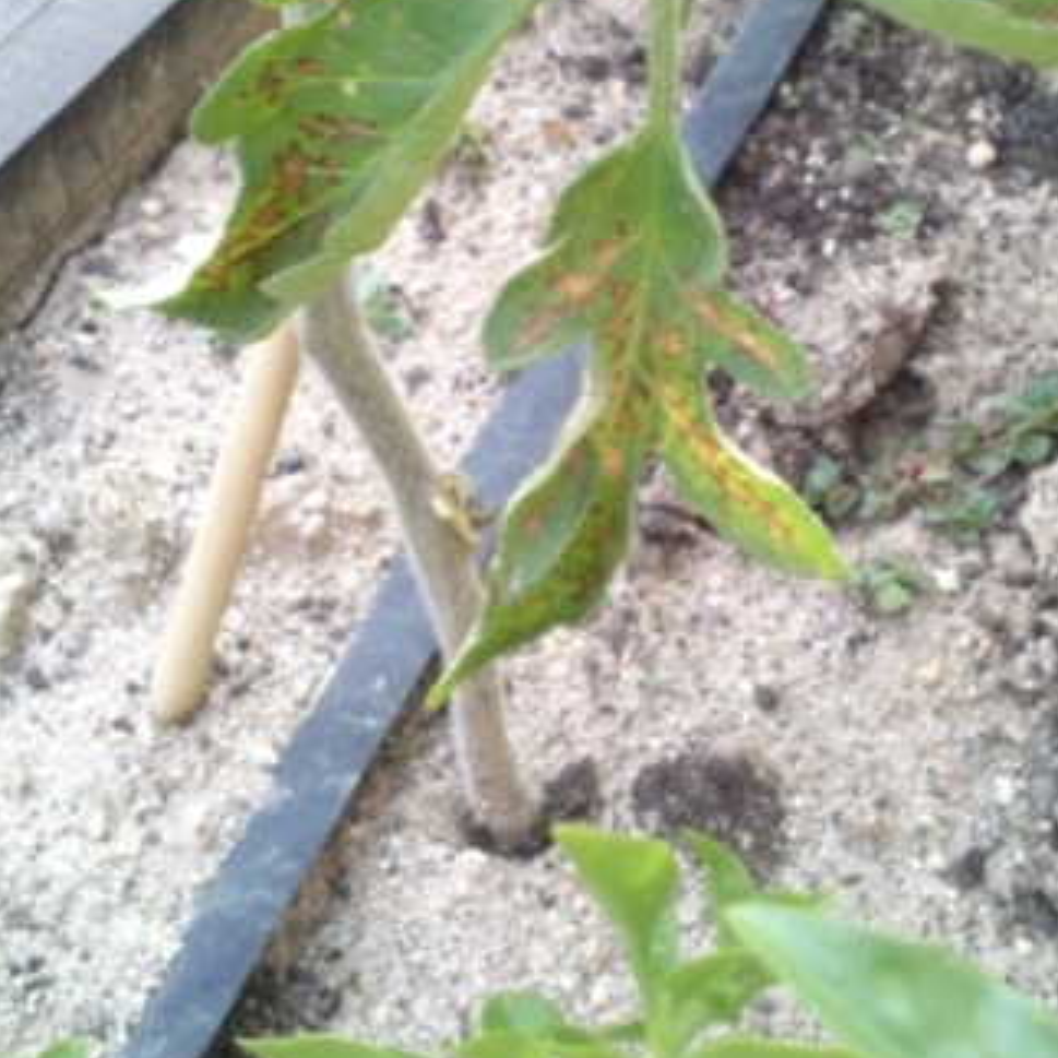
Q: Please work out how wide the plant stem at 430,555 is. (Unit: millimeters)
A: 14 mm
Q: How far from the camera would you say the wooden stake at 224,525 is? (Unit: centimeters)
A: Looks like 75.5 cm.
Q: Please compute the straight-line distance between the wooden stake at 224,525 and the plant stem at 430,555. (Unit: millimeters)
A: The distance is about 80 mm.
